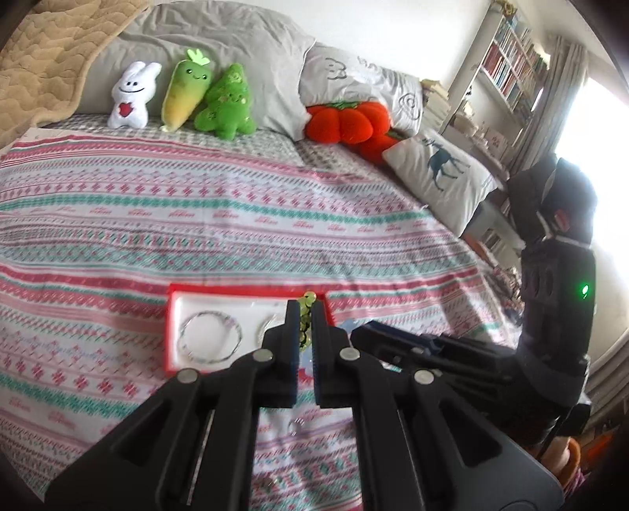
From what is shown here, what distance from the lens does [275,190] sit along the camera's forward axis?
0.443m

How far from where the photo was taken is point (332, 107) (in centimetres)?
76.5

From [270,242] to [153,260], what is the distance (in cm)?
18.2

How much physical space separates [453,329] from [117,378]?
54.1 centimetres

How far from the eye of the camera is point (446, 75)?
1.013 meters

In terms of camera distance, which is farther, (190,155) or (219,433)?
(190,155)

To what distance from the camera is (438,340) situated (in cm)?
15.4

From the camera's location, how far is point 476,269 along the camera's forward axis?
482 mm

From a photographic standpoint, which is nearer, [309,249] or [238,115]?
[309,249]

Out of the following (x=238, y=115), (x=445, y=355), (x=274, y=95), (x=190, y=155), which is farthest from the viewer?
(x=274, y=95)

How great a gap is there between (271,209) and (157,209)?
0.641 feet

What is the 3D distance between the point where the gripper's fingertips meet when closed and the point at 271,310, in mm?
141

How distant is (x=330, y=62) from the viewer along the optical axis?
74.0cm

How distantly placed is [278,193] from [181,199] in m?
0.177

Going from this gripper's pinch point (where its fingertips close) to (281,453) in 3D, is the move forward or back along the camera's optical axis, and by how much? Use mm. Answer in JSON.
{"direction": "forward", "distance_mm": 49}

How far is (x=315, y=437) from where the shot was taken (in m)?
0.202

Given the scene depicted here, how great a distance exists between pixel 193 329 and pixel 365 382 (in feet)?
0.645

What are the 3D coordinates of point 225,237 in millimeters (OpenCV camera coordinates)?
(-116, -15, 345)

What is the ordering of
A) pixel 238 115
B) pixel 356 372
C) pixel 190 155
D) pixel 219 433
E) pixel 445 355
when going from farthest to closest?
pixel 238 115 → pixel 190 155 → pixel 445 355 → pixel 356 372 → pixel 219 433

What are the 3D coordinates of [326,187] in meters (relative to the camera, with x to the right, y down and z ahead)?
(0.048, -0.131, 0.516)

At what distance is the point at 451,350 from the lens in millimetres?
145

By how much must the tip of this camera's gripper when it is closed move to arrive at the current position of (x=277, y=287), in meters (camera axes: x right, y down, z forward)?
(-0.035, 0.018, 0.187)

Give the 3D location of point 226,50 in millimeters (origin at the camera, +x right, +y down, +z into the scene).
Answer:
(-216, -550, 483)

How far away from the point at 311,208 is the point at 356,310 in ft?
0.702

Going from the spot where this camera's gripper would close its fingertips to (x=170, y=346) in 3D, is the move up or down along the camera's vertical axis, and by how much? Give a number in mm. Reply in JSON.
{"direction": "down", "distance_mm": 55}

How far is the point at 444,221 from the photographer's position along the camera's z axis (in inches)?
27.93

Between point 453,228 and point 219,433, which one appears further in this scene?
point 453,228
